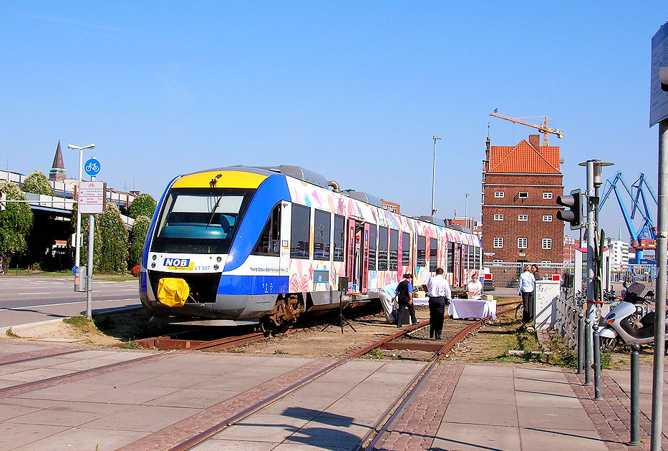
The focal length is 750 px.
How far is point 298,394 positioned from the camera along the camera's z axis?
931cm

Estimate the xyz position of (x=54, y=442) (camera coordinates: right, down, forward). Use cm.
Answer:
(-246, 190, 661)

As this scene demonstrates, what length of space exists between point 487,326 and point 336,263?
5574 mm

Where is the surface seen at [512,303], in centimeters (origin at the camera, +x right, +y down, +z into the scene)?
(911, 399, 3831)

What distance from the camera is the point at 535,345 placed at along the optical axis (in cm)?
1591

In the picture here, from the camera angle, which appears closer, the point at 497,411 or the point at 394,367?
the point at 497,411

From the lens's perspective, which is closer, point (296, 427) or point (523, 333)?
point (296, 427)

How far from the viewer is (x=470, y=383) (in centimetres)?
1048

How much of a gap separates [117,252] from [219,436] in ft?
209

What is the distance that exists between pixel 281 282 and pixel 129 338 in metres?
3.54

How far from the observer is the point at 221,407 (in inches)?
329

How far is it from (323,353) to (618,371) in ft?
17.3

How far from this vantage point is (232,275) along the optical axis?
46.1ft

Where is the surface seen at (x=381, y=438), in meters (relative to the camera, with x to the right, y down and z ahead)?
(0.45, 2.01, 7.12)

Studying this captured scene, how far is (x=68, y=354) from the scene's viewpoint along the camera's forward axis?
1252cm

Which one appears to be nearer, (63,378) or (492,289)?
(63,378)

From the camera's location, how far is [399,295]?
20.5 metres

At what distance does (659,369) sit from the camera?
18.0 ft

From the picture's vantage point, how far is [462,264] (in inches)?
1476

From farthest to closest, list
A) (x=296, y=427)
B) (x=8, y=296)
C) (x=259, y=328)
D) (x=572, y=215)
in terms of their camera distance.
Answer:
(x=8, y=296), (x=259, y=328), (x=572, y=215), (x=296, y=427)

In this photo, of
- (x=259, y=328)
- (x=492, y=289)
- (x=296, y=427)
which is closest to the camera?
(x=296, y=427)

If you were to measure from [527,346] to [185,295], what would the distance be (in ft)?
23.4

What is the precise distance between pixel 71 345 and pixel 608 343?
10.2 meters
